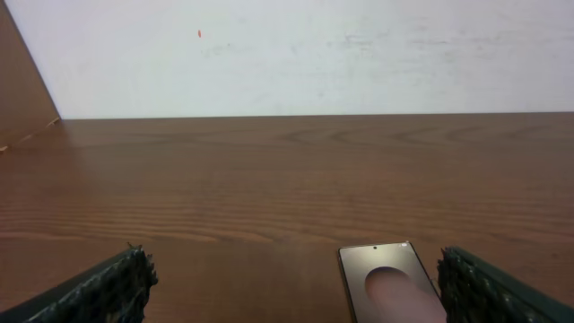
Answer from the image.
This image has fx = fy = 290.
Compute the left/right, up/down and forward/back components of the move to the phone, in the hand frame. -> The move that takes the tool tip to the phone, in its own frame, is 9 centimetres right, 15 centimetres down and 11 centimetres forward.
